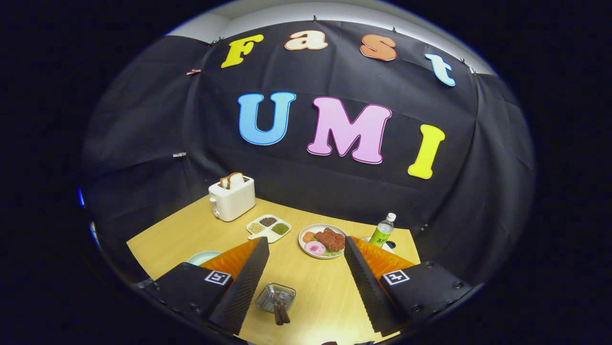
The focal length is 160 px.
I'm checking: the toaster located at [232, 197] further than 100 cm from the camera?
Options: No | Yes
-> No
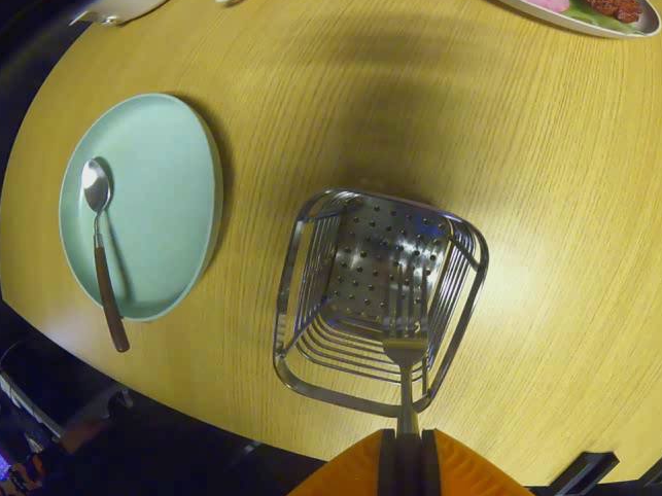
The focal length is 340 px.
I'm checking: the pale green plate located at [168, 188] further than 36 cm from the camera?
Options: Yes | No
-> No
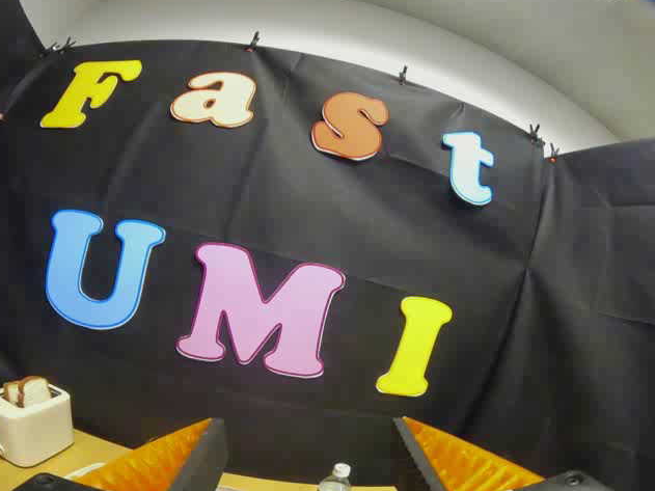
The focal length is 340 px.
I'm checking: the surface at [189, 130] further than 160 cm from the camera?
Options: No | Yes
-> No
